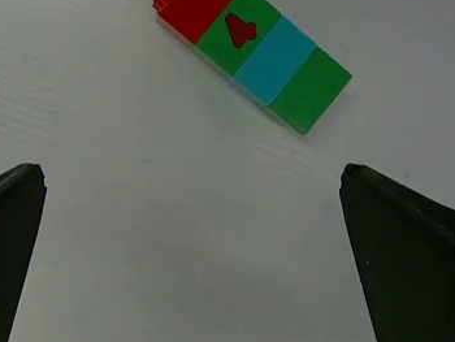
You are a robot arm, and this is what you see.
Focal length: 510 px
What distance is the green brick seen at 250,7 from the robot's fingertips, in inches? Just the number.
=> 3.2
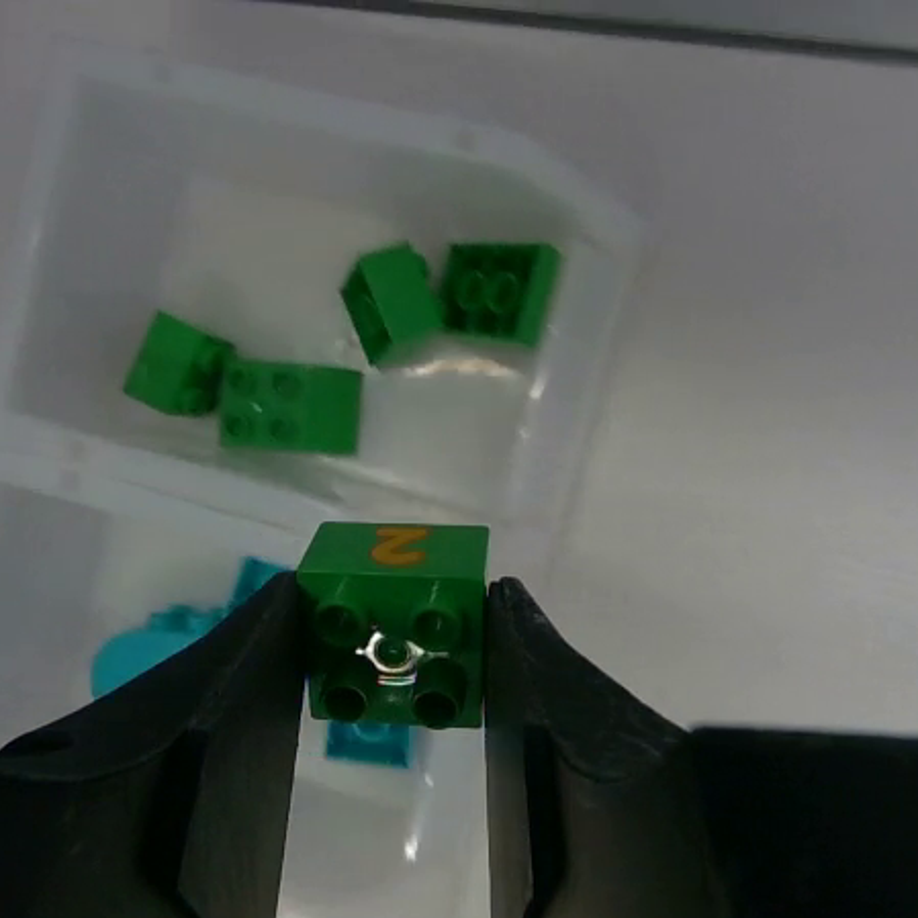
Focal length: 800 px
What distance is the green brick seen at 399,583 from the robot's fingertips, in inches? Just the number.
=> 0.8
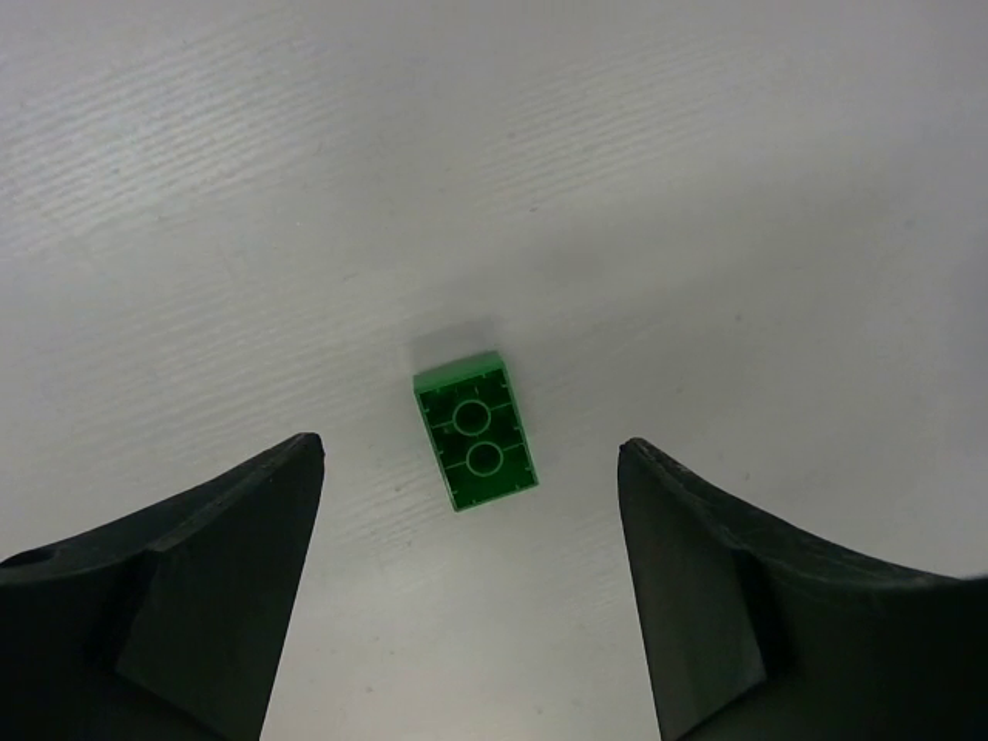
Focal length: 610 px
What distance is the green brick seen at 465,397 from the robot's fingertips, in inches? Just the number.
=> 2.3
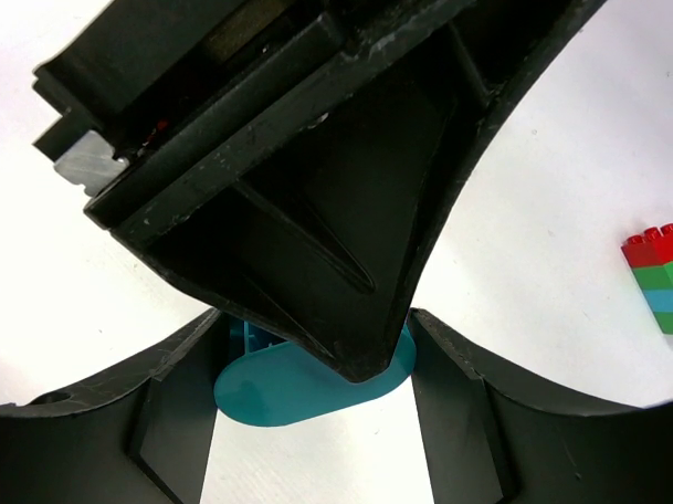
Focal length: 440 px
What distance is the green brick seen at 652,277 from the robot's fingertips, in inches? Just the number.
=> 12.3
